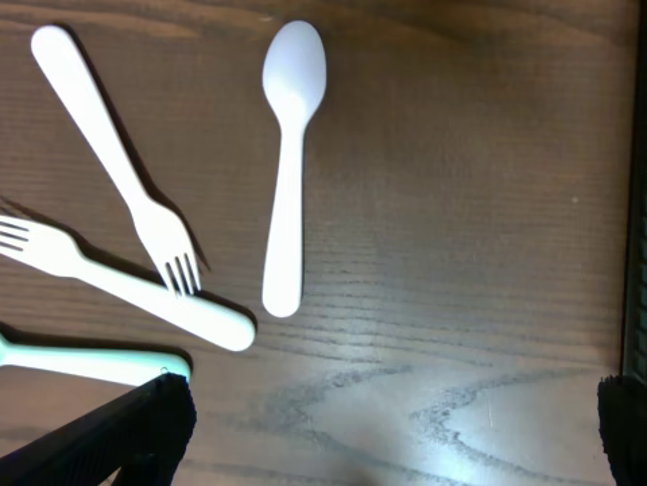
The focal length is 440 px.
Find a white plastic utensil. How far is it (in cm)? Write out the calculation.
Pixel: (161, 228)
Edges: (43, 27), (194, 289)
Size in the image = sqrt((194 - 43)^2 + (289 - 27)^2) = 302 px
True size ≈ 15.8 cm
Depth = focal length * true size / size in the image = 440 * 15.8 / 302 = 23.0 cm
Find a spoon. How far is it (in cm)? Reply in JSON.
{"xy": [124, 366], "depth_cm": 25.4}
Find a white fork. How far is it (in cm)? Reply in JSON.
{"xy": [34, 243], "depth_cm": 24.5}
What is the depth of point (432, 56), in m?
0.234
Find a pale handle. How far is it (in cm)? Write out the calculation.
Pixel: (61, 62)
Edges: (43, 28), (137, 202)
Size in the image = sqrt((137 - 43)^2 + (202 - 28)^2) = 198 px
True size ≈ 10.2 cm
Depth = focal length * true size / size in the image = 440 * 10.2 / 198 = 22.7 cm
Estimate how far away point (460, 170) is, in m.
0.242
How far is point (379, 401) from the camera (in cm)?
26.1
